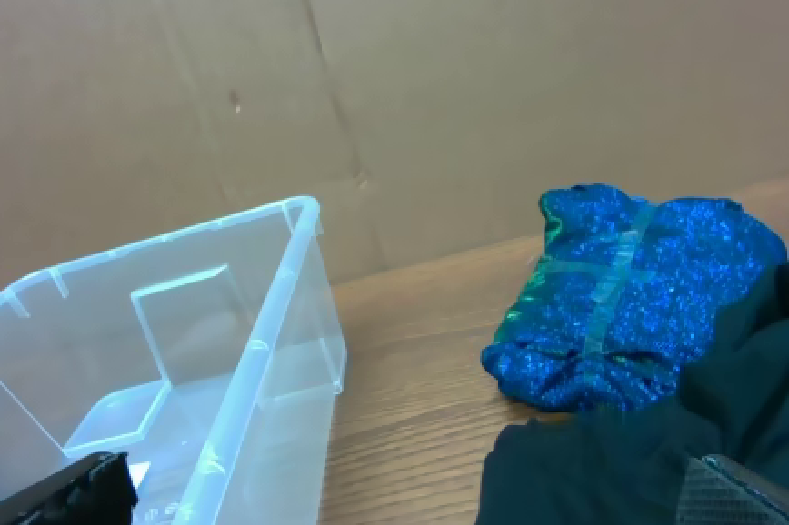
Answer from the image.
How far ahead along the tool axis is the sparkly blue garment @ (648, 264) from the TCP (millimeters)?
Around 300 mm

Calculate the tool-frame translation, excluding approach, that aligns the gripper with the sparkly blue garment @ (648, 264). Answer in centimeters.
16.5 cm right, 9.3 cm down

